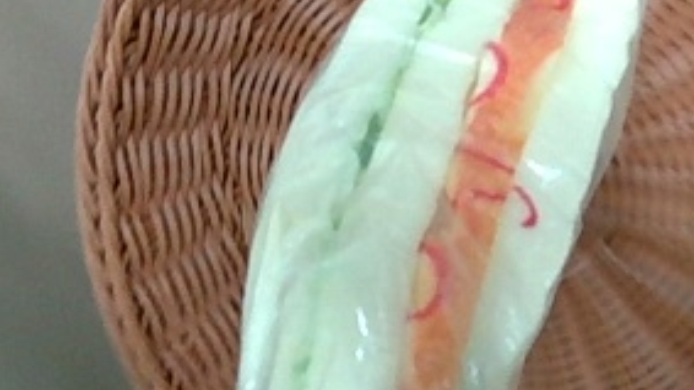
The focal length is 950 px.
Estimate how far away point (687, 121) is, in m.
0.320
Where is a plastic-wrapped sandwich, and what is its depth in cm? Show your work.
Position in the image: (454, 128)
Endpoints: (261, 211), (540, 321)
Span in pixels = √((540 − 261)² + (321 − 211)²) = 300 px
Physical span ≈ 4.8 cm
Depth = focal length × physical span ÷ span in pixels = 950 × 4.8 ÷ 300 = 15.2 cm
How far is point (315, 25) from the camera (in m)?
0.345
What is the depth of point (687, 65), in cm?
31.9
